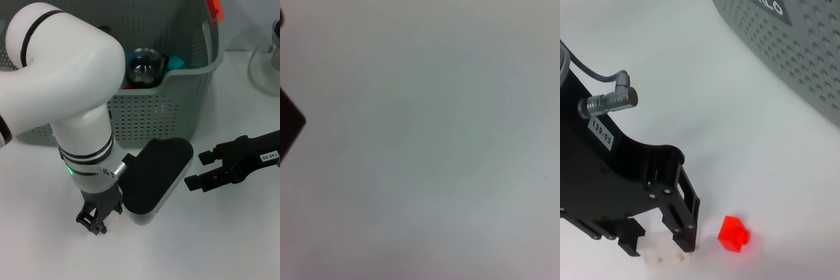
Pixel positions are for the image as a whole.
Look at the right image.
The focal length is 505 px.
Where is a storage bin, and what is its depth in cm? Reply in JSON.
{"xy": [836, 21], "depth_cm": 22.9}
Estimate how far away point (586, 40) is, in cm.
53.3
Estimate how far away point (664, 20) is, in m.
0.50
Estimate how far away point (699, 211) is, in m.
0.34
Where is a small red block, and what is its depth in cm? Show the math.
Location: (733, 232)
Opposite edges: (728, 251), (741, 219)
Size in pixels = √((741 − 728)² + (251 − 219)²) = 35 px
True size ≈ 2.0 cm
Depth = focal length × true size / size in pixels = 505 × 2.0 / 35 = 28.9 cm
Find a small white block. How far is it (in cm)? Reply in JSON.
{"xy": [664, 259], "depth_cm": 32.2}
